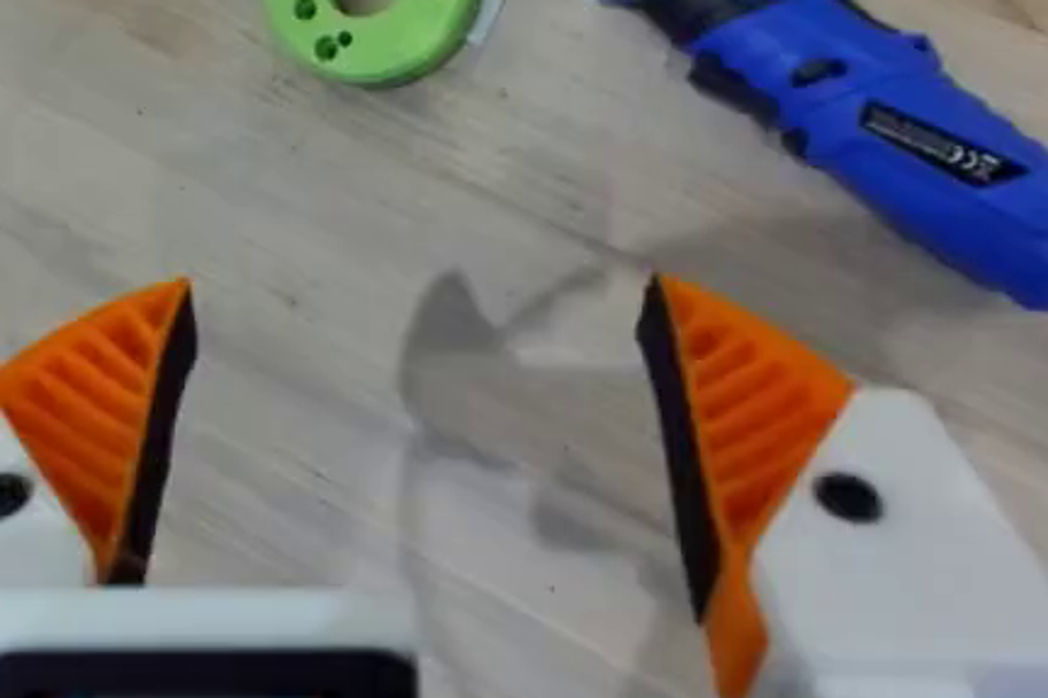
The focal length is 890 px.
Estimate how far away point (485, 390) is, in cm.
36.7
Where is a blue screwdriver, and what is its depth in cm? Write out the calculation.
Pixel: (864, 105)
Endpoints: (835, 179), (930, 47)
Apparent span = √((930 - 835)² + (179 - 47)²) = 163 px
Physical span ≈ 5.4 cm
Depth = focal length × physical span / apparent span = 890 × 5.4 / 163 = 29.5 cm
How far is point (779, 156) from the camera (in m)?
0.337
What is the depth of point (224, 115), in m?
0.395
